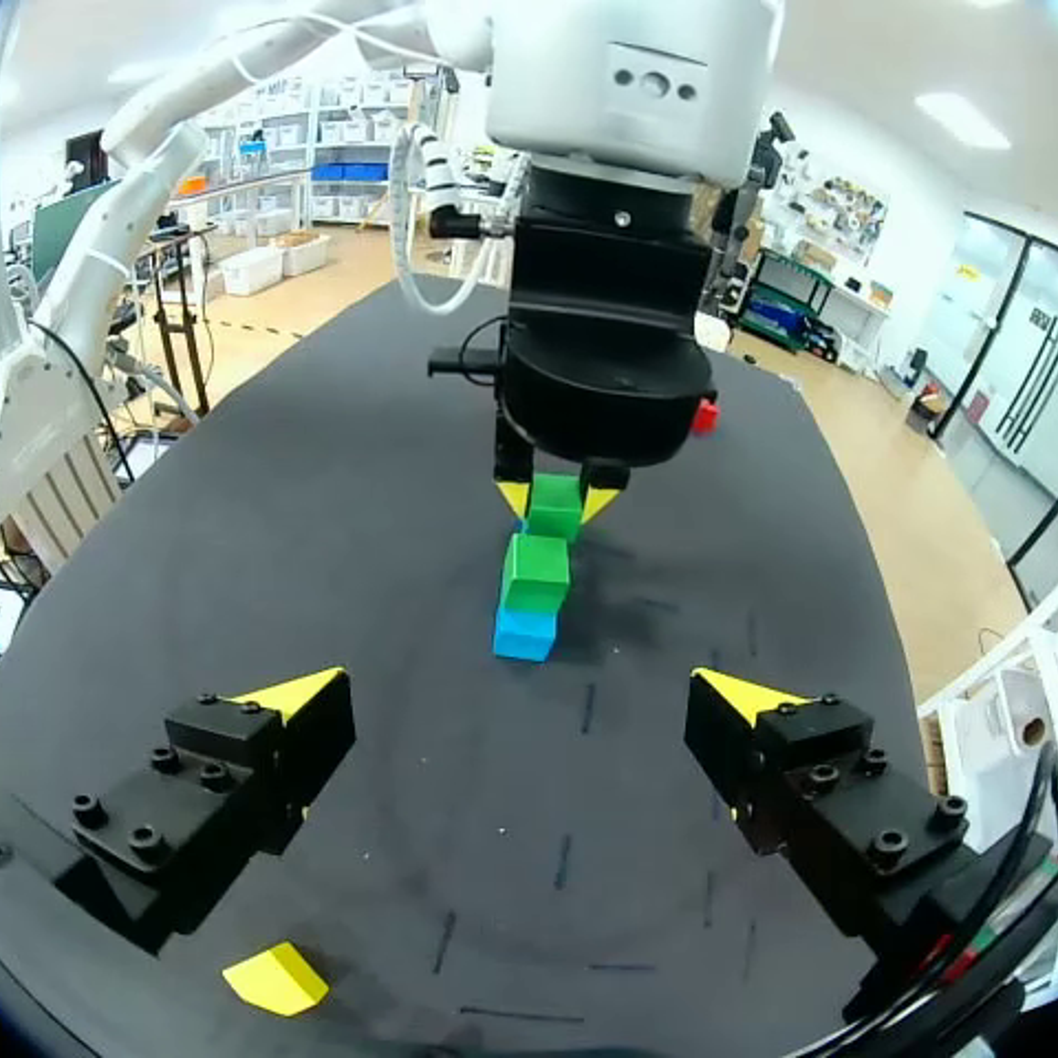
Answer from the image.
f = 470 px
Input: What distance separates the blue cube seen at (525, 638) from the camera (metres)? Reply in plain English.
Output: The blue cube seen at (525, 638) has a depth from the camera of 0.24 metres.
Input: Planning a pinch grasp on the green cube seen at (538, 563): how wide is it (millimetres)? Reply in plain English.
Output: Width-wise, the green cube seen at (538, 563) comes in at 32 millimetres.
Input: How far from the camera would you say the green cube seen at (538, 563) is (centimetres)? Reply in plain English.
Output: Seen from the camera, the green cube seen at (538, 563) lies at a depth of 24 centimetres.
